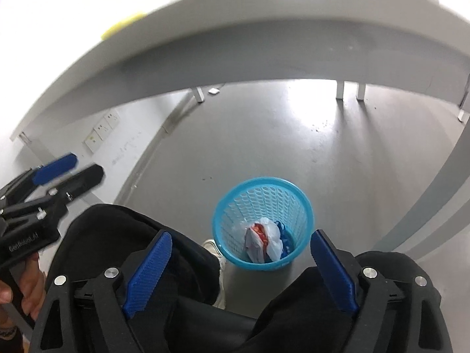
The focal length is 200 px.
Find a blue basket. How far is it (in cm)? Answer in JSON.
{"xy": [275, 199], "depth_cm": 64.9}
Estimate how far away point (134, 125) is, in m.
1.04
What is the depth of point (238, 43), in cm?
9.2
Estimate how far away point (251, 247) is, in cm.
56.3
